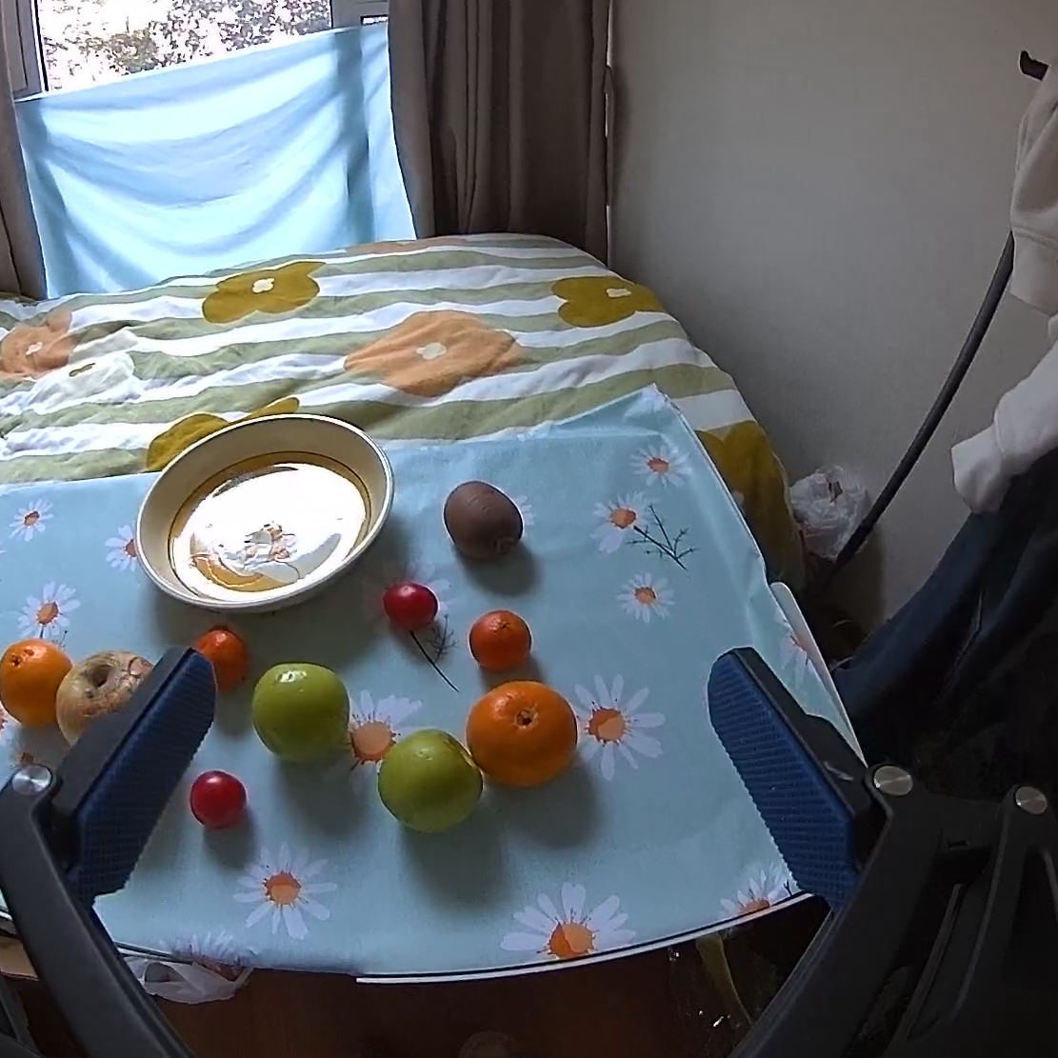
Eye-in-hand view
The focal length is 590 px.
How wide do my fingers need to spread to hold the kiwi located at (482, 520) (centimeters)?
~4.9 cm
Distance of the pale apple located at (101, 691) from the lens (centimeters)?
~26.0 cm
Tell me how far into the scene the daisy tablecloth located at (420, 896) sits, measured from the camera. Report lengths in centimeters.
~24.1 cm
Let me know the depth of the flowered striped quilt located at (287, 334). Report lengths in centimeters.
~102.8 cm
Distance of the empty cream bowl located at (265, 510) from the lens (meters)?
~0.438 m
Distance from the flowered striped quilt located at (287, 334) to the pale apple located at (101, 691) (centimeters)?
~87.3 cm
